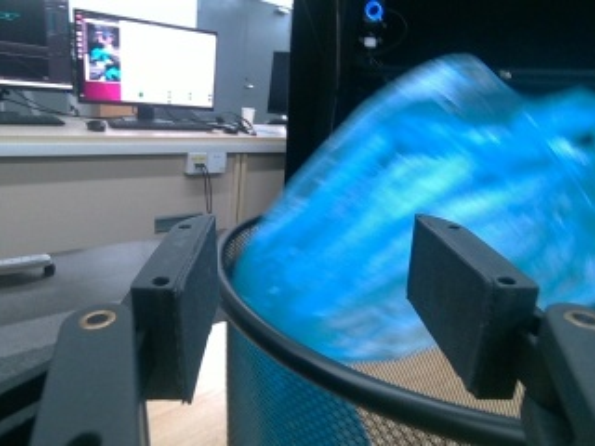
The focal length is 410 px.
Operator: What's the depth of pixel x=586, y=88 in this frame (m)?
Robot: 1.013m.
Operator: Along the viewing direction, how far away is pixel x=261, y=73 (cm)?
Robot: 481.6cm.
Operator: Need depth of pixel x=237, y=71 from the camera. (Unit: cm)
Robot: 460.9cm.
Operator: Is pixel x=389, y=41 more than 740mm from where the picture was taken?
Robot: Yep.
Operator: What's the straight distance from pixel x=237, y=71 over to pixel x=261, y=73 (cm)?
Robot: 33.6cm.
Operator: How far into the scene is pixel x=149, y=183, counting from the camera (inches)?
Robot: 58.9in.
